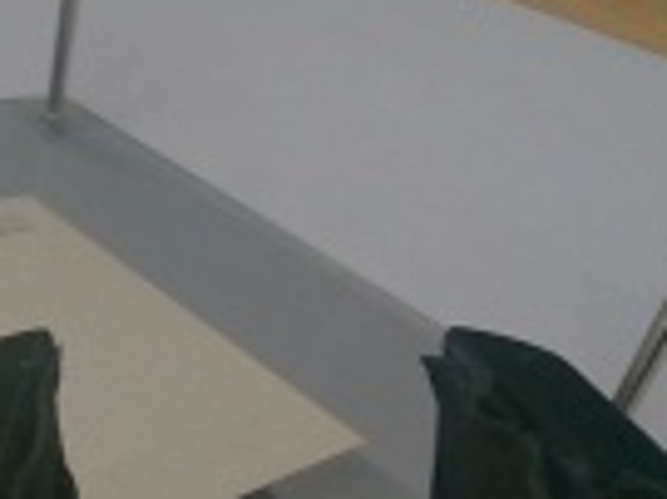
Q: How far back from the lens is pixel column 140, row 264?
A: Pixel column 140, row 264 sits about 0.324 metres away.
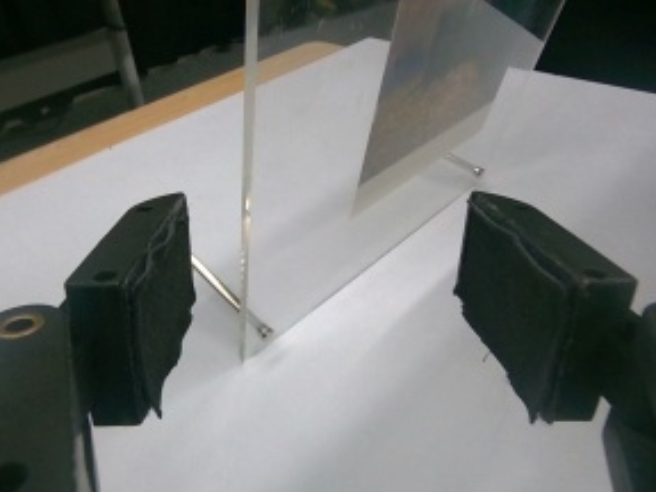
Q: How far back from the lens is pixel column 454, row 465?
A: Pixel column 454, row 465 sits about 0.216 metres away.
